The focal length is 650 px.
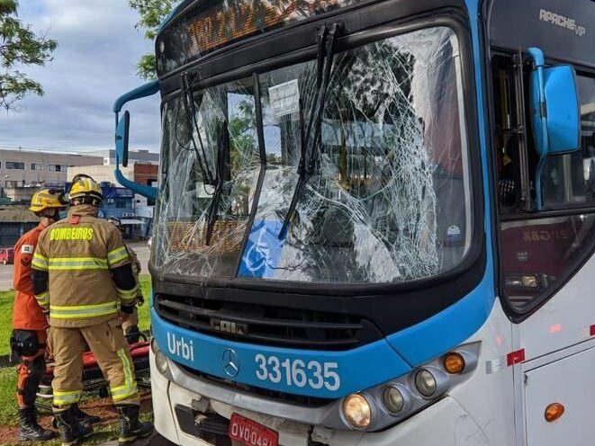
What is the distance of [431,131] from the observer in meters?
2.82

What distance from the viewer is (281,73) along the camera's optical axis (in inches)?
132

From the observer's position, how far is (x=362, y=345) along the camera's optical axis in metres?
2.77

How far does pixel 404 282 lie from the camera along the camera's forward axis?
2732mm

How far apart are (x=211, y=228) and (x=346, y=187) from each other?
0.95m

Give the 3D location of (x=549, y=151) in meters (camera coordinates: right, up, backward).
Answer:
(1.08, 0.31, -2.73)

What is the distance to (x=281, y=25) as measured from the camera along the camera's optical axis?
335 cm

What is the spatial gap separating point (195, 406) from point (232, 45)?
6.61 feet

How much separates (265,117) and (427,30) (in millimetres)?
1011

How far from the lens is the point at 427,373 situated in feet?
8.84

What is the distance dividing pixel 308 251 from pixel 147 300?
36.3 feet

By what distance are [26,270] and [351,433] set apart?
11.4 ft

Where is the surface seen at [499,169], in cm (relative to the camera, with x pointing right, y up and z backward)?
(90, 24, -285)

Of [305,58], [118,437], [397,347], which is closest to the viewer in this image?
[397,347]

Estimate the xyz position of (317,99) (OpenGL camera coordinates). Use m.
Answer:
(0.10, 0.60, -3.10)

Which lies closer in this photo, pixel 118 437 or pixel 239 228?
pixel 239 228

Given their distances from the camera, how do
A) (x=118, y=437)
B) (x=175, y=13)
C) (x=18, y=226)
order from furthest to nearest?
(x=18, y=226) > (x=118, y=437) > (x=175, y=13)

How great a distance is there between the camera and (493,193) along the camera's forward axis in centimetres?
276

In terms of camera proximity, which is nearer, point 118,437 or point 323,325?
point 323,325

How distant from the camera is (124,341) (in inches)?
195

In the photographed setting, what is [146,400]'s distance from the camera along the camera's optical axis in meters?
5.90

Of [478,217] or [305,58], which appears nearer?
[478,217]

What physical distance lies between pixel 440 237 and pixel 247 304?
1.01m
